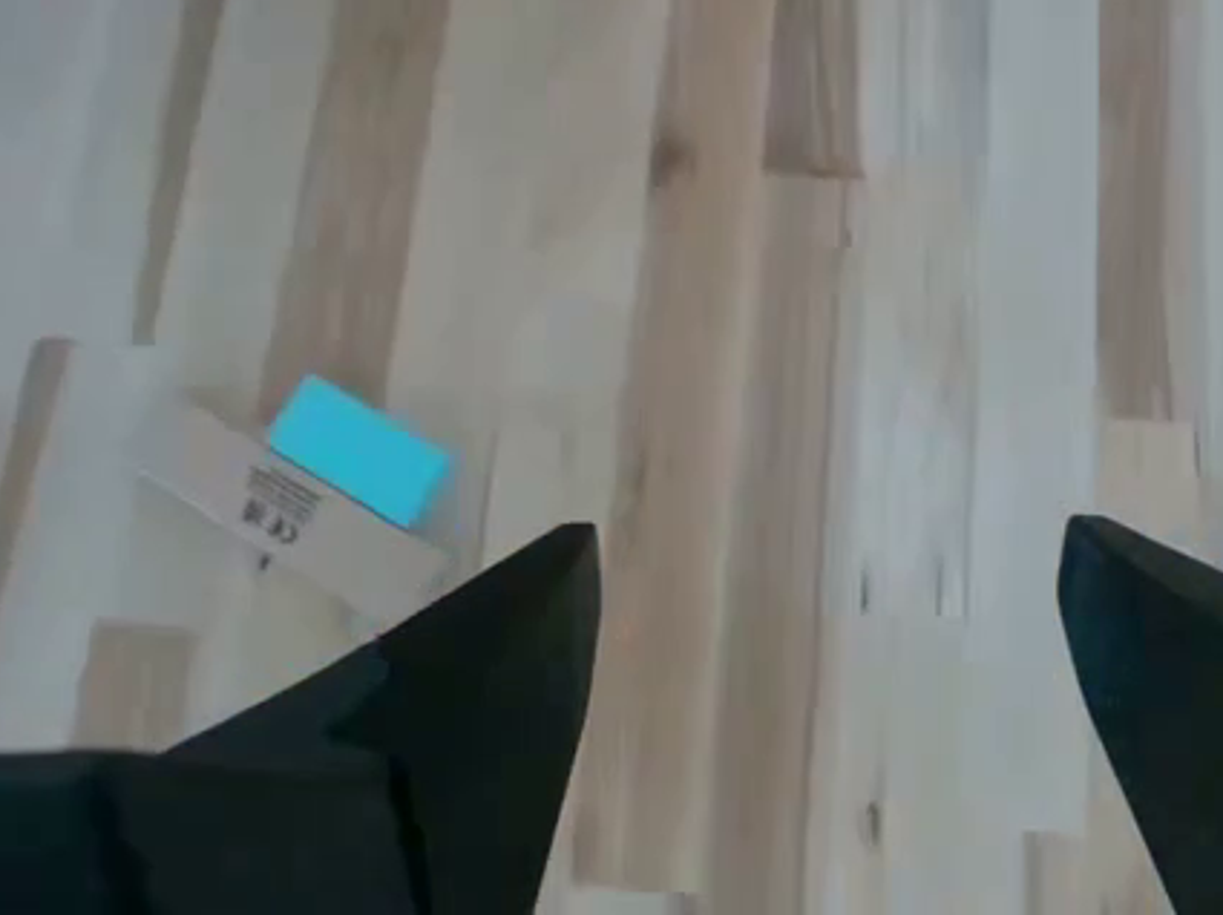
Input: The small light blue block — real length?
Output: I'd say 6.2 centimeters.
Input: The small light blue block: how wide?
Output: I'd estimate 2.9 centimeters.
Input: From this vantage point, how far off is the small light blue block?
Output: It's 33.0 centimeters away.
